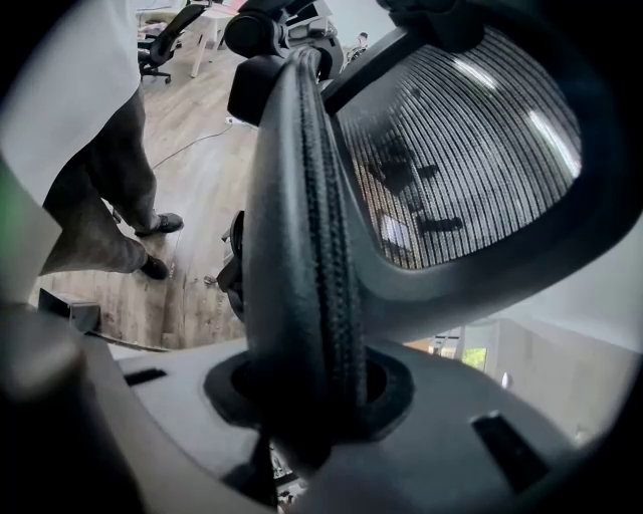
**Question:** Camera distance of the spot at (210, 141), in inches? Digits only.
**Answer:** 36.9

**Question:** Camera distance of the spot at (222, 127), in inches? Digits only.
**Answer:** 39.7

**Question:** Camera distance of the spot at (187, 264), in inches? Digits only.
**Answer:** 30.2

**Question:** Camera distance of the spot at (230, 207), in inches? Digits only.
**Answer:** 39.1

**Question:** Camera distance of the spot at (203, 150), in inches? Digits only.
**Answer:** 35.4

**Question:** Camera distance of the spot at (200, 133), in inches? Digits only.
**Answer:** 34.7

